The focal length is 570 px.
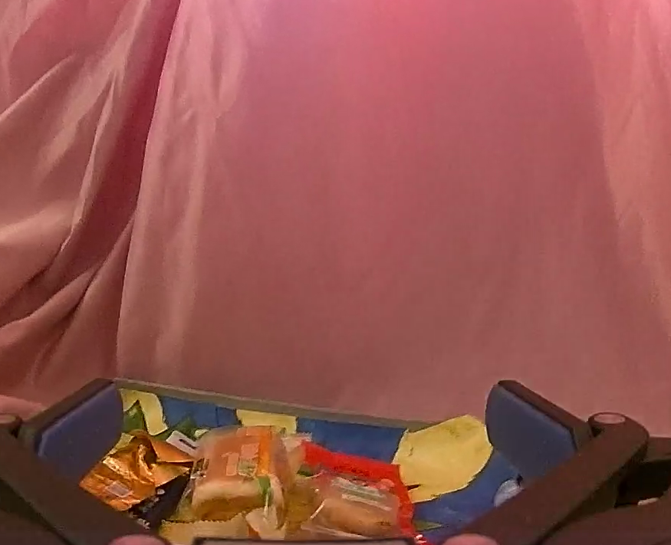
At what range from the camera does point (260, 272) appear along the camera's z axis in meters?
0.49

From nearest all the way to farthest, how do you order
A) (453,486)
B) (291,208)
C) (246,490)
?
(246,490), (453,486), (291,208)

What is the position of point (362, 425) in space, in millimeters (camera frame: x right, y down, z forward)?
(24, 136, 491)

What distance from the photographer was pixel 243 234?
48.5 centimetres

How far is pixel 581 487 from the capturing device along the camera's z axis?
70mm

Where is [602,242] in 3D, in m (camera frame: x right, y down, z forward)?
(0.269, -0.028, 0.526)

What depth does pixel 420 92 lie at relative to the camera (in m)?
0.51

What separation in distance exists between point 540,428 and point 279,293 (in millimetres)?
403

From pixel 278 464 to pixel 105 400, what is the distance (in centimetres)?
21.7

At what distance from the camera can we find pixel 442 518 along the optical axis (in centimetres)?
37.2

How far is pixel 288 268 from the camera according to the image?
49.9cm

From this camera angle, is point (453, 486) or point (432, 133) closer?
point (453, 486)

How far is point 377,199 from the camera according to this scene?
0.51 metres

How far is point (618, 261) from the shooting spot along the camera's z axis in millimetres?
520

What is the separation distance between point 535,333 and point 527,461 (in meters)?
0.44

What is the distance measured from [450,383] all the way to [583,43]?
377 mm

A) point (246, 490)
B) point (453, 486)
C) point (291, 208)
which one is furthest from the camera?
point (291, 208)

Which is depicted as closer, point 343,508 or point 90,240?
point 343,508

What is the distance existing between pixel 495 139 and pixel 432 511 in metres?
0.35

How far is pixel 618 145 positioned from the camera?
0.51 metres

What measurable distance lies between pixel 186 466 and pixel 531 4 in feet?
1.75

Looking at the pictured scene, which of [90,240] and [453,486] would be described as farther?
[90,240]

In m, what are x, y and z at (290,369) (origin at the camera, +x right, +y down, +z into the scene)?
(-0.041, 0.089, 0.515)
